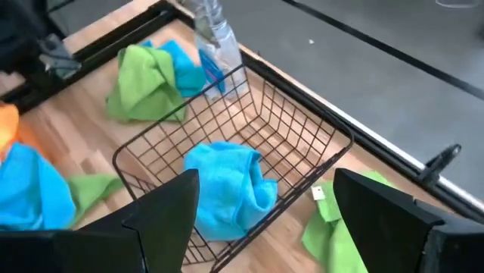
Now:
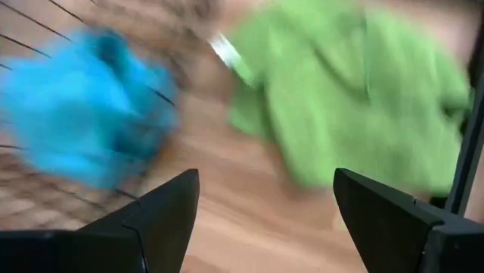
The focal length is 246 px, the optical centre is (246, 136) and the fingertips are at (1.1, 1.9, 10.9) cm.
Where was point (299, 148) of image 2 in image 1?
out of view
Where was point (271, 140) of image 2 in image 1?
[325, 269]
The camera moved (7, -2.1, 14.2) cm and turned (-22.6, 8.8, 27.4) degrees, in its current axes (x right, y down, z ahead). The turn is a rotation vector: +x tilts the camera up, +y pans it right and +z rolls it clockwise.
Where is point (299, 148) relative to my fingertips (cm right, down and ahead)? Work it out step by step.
Same point in image 1: out of view, so can't triangulate
Depth ~ 26.0 cm
Right of the camera = (x - centre x) * depth / focal length = (299 - 246) * 26.0 / 246 = 5.6 cm
Down from the camera = (y - centre y) * depth / focal length = (148 - 136) * 26.0 / 246 = 1.3 cm
Offset = (right, down, depth) - fingertips = (5.6, 1.3, 26.0) - (1.1, 1.9, 10.9) = (4.5, -0.6, 15.1) cm
Between the fingers? no
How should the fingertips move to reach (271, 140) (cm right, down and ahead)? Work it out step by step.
Same point in image 1: (325, 269)
Lens distortion: small
Corrected for the turn = (325, 269) rotated by (22.6, -8.8, -27.4) degrees = (304, 126)
Shift in x = 304 - 271 = 33 px
Pixels from centre = 304 - 246 = 58 px
Depth = (focal length * move right - pixels from centre * move ahead) / shift = (246 * 7 - 58 * 14.2) / 33 = (1722 - 823.6) / 33 = 898.4 / 33 = 27.2 cm
Right of the camera = (x - centre x) * depth / focal length = (271 - 246) * 27.2 / 246 = 2.8 cm
Down from the camera = (y - centre y) * depth / focal length = (140 - 136) * 27.2 / 246 = 0.4 cm
Offset = (right, down, depth) - fingertips = (2.8, 0.4, 27.2) - (1.1, 1.9, 10.9) = (1.7, -1.5, 16.3) cm
Between the fingers? no
